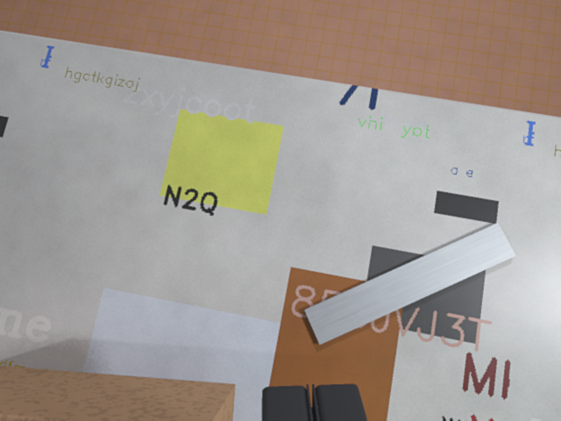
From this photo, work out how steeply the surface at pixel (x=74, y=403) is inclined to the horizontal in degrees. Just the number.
90

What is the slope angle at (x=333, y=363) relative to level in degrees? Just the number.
0

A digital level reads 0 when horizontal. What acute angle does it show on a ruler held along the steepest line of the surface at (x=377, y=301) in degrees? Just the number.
0

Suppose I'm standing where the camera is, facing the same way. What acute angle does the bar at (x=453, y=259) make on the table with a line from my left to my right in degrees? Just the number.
24

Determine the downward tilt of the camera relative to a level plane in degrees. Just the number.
80

